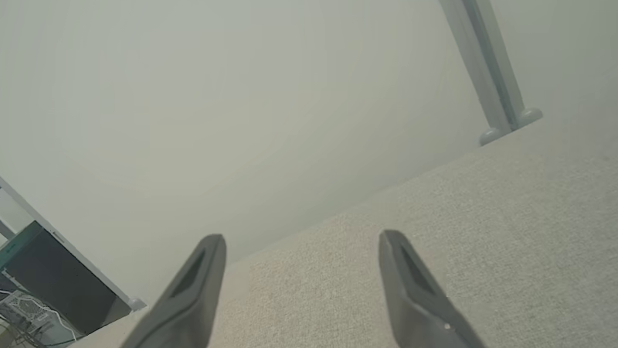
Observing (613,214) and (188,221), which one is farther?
(188,221)

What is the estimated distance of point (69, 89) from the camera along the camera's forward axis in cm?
69.1

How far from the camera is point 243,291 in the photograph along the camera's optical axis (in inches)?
17.01

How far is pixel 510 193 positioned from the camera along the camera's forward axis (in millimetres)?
345

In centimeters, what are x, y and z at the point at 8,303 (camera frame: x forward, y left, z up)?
(112.6, 94.0, -40.6)

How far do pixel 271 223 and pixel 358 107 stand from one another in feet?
1.01

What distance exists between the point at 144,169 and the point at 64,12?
0.31 meters

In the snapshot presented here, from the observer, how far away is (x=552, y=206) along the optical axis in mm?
304

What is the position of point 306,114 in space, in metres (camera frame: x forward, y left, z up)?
(0.700, 0.005, 0.111)

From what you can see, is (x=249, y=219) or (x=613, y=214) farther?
(x=249, y=219)

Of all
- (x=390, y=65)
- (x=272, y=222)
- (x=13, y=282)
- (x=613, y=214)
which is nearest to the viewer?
(x=613, y=214)

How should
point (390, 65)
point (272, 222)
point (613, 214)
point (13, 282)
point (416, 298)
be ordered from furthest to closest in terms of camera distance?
point (13, 282) → point (272, 222) → point (390, 65) → point (613, 214) → point (416, 298)

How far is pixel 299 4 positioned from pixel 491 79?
0.35m

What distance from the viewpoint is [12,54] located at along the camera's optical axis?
2.164 feet

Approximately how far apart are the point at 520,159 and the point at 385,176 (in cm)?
36.8

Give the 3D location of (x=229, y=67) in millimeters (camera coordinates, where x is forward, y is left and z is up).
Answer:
(667, 140, 189)

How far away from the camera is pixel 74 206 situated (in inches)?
32.33

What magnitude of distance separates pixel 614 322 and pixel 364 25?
54.0 cm

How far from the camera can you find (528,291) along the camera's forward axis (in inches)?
9.95

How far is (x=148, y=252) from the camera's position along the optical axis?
0.88 metres

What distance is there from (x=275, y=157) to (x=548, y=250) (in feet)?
1.75

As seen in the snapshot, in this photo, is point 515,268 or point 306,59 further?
point 306,59

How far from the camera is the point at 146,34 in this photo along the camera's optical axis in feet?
2.11
